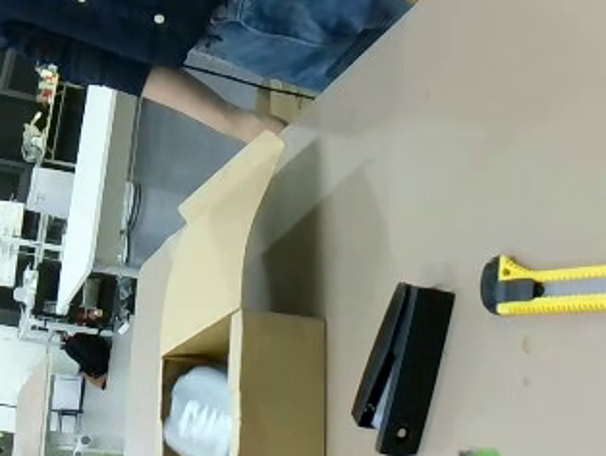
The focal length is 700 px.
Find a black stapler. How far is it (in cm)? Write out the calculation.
Pixel: (404, 362)
Edges: (380, 451), (422, 288)
Span in pixels = sqrt((422 - 380)^2 + (451 - 288)^2) = 168 px
Actual span ≈ 11.8 cm
Depth = focal length * actual span / span in pixels = 700 * 11.8 / 168 = 49.2 cm
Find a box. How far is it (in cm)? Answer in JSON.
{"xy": [271, 352], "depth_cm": 60.4}
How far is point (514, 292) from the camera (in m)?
0.403
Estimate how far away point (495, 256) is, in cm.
42.7
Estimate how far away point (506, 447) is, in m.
0.401
